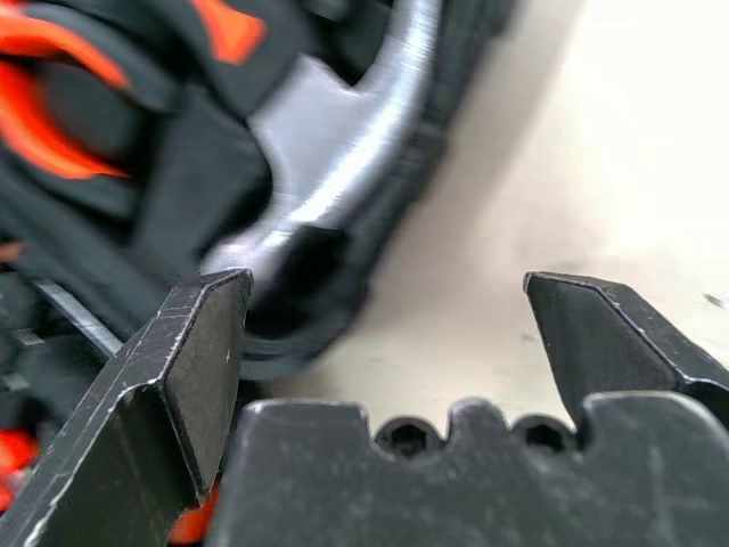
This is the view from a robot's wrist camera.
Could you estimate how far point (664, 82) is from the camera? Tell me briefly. Depth: 10.9 cm.
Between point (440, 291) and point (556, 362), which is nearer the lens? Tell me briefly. Closer: point (556, 362)
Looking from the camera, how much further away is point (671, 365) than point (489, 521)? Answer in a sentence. Depth difference is 2.2 cm.
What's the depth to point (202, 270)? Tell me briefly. Estimated at 12.2 cm.
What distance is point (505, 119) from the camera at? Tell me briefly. 12.1 cm.
